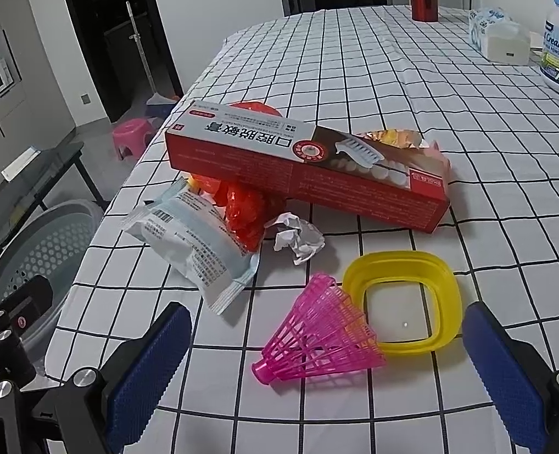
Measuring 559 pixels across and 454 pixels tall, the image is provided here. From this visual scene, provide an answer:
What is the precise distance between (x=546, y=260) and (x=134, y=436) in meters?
0.264

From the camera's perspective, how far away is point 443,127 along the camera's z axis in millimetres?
329

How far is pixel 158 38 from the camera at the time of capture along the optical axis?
2.157 meters

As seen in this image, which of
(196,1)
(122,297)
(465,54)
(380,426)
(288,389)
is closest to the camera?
(380,426)

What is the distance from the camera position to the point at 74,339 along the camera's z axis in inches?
9.25

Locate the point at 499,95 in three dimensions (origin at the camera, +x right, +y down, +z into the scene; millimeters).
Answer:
(298, -185, 369)

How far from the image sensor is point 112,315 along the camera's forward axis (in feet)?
0.809

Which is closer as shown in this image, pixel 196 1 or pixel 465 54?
pixel 465 54

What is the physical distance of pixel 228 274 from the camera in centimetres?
23.2

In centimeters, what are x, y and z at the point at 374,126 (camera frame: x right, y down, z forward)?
(10.4, -11.3, 35.5)

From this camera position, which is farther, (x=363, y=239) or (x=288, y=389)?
(x=363, y=239)

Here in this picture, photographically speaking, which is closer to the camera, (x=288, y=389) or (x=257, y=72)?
(x=288, y=389)

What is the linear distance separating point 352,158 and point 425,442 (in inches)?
7.32

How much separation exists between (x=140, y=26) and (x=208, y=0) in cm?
72.1

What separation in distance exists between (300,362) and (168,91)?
2818 millimetres

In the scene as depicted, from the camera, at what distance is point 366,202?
9.06 inches

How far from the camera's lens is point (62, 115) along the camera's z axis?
8.410 feet

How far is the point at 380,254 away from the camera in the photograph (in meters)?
0.209

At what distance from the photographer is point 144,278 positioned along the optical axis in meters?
0.267

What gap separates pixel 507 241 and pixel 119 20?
3.485m

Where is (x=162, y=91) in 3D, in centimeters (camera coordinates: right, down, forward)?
(-100.5, -110.7, 255.3)

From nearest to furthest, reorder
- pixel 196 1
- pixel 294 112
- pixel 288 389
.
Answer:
pixel 288 389 < pixel 294 112 < pixel 196 1

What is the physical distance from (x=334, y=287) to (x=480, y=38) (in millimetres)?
583
